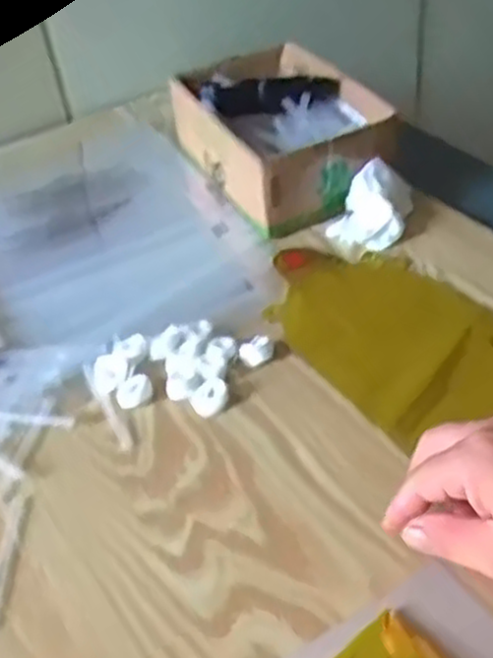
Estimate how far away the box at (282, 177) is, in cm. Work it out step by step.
Opposite edges: (186, 73), (338, 213)
Actual size ≈ 17.7 cm
Size in the image = sqrt((338 - 186)^2 + (213 - 73)^2) = 207 px
Focal length ≈ 790 px
Distance from the camera = focal length * actual size / size in the image = 790 * 17.7 / 207 = 67.6 cm
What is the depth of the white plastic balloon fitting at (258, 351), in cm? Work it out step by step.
Opposite edges: (238, 350), (274, 350)
Actual size ≈ 2.4 cm
Size in the image = 274 - 238 = 36 px
Distance from the camera = focal length * actual size / size in the image = 790 * 2.4 / 36 = 52.7 cm
